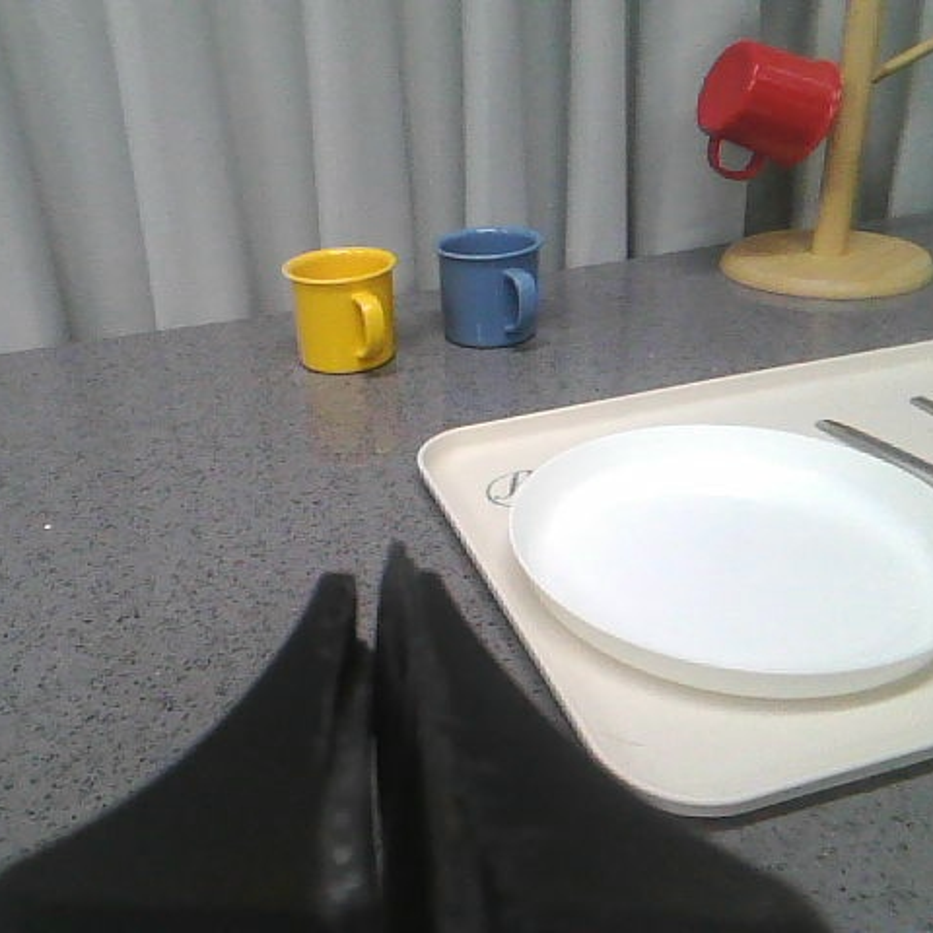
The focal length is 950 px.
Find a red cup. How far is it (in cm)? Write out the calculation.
Pixel: (768, 98)
Edges: (701, 98), (826, 132)
Apparent span = √((826 - 701)² + (132 - 98)²) = 130 px
Real span ≈ 8.9 cm
Depth = focal length × real span / apparent span = 950 × 8.9 / 130 = 65.0 cm
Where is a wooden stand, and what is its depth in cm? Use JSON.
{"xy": [834, 261], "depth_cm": 73.2}
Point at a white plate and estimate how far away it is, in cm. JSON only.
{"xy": [747, 562], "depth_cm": 40.5}
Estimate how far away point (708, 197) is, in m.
0.820
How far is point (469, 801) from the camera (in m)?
0.068
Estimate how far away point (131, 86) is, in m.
0.670
